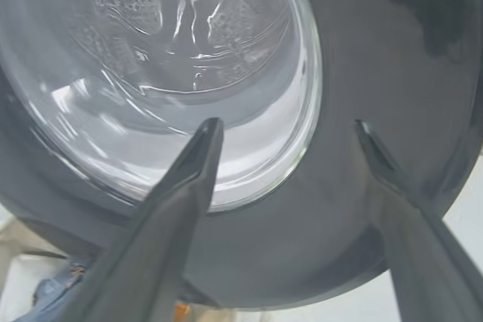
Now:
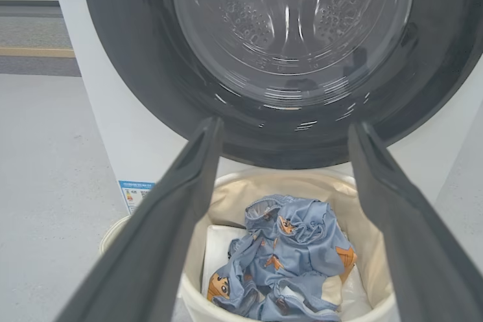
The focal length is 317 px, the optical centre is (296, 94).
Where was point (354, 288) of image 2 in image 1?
out of view
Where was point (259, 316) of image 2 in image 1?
out of view
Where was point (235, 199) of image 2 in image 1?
hidden
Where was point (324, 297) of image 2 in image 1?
out of view
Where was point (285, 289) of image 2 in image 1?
out of view
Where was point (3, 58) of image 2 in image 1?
out of view
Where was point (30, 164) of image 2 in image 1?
out of view
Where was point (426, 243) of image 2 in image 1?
on the gripper
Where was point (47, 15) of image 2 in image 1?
out of view
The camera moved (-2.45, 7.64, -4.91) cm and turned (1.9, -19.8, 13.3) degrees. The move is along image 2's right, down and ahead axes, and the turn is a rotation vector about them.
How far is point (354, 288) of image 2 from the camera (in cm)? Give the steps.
In image 1: out of view, so can't triangulate
Depth by eye: about 48.7 cm
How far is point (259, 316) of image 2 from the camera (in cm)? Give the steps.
In image 1: out of view, so can't triangulate
Depth by eye: about 35.4 cm
